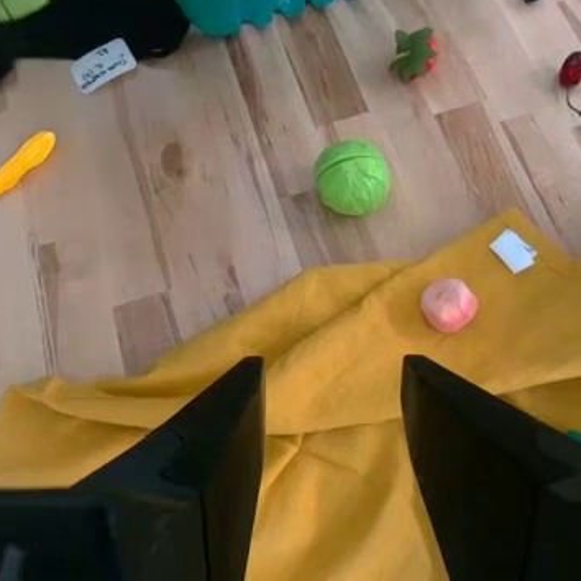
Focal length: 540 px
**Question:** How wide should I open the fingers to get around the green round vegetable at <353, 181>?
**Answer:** 1.9 inches

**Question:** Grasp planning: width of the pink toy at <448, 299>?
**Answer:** 1.2 inches

